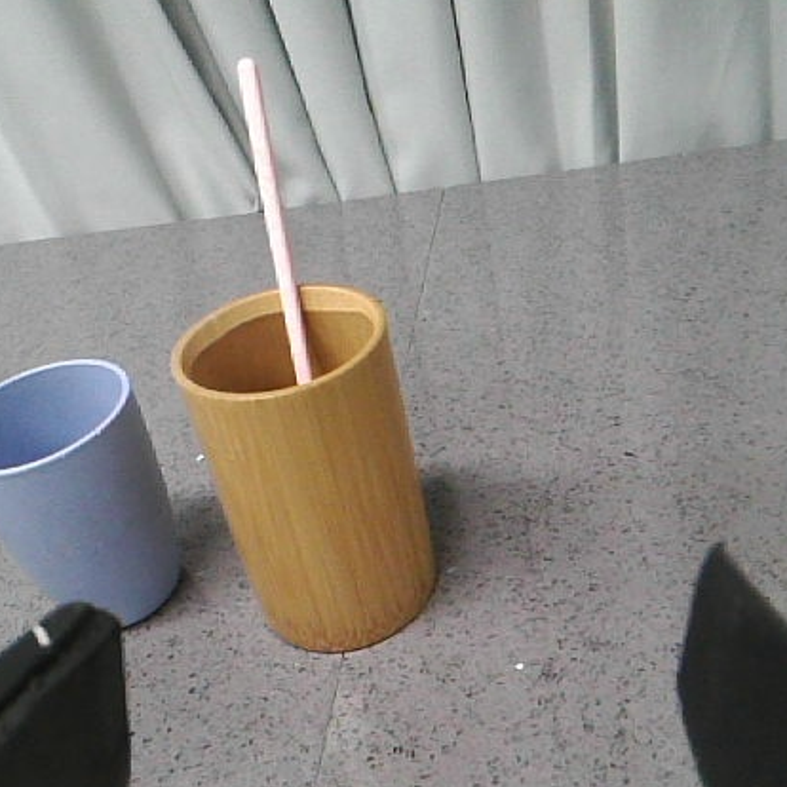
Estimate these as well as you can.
The gripper is lined up with the pale pink chopstick once it moves 5.6 cm to the left and 6.6 cm up.
With respect to the gripper tips, the lateral displacement of the cup near column 107, row 529 is 11.5 cm to the left.
The gripper's remaining advance to be level with the pale pink chopstick is 28.5 cm.
Depth-wise, along the approach, the cup near column 107, row 529 lies in front of the fingers by 24.3 cm.
